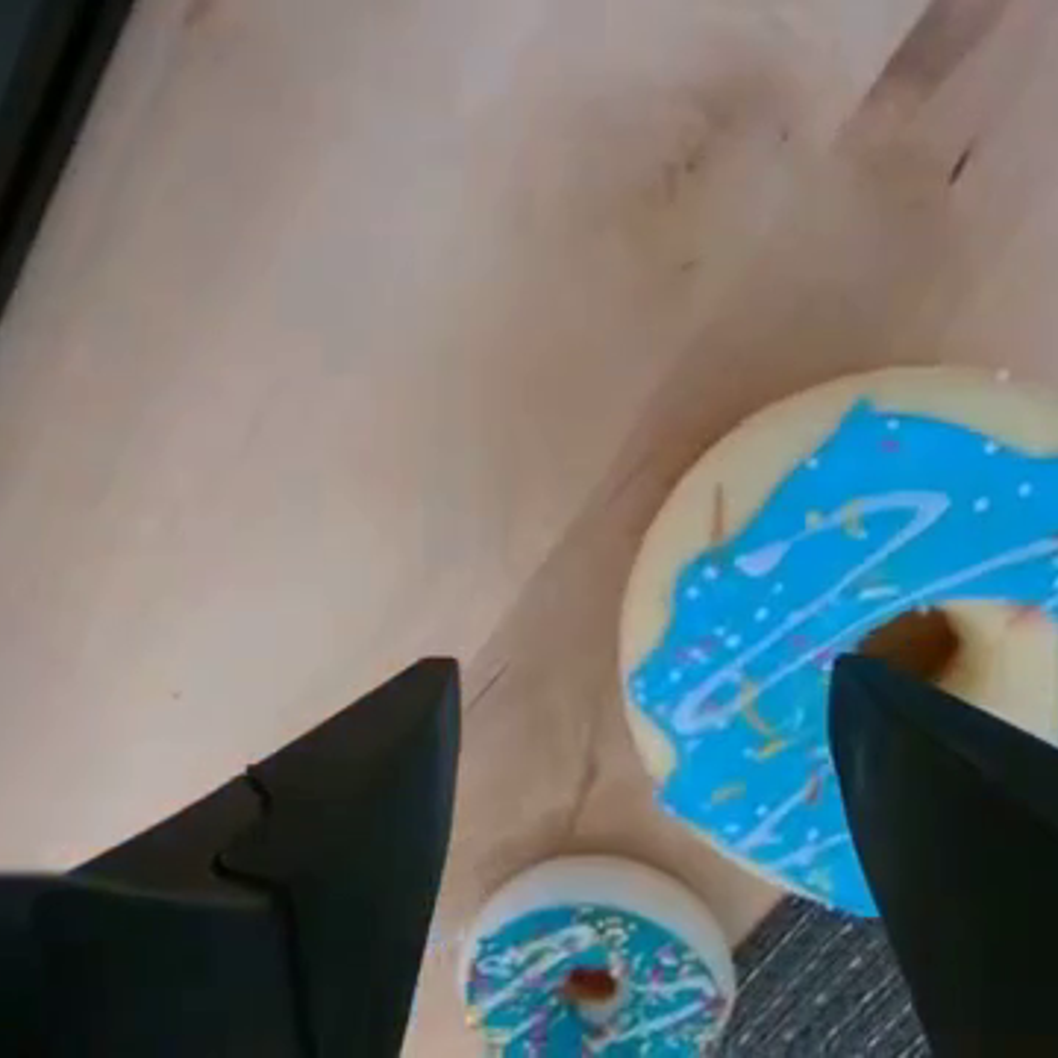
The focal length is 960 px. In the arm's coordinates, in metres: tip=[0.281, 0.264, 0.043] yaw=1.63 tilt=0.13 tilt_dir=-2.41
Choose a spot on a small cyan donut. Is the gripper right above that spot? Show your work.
Small cyan donut: at (595, 965)
Going straight down, the gripper lands at: (652, 645)
Error right in the image ≈ -0.009 m
Error up in the image ≈ -0.063 m
Image right, in the arm's axes = (cos(yaw), sin(yaw)) = (cos(1.63), sin(1.63)) = (-0.059, 0.998)
Image up, in the arm's axes = (-sin(yaw), cos(yaw)) = (-0.998, -0.059)
Move = error right × image right + error up × image up = -0.009 × (-0.059, 0.998) + (-0.063) × (-0.998, -0.059) = (0.063, -0.005) m
Target = tip + move = (0.281, 0.264) + (0.063, -0.005) = (0.344, 0.259) m
Length of the move = √(0.063² + (-0.005)²) = 0.063 m
Lined up (within 0.02 m)? 0.063 ≥ 0.02, so no
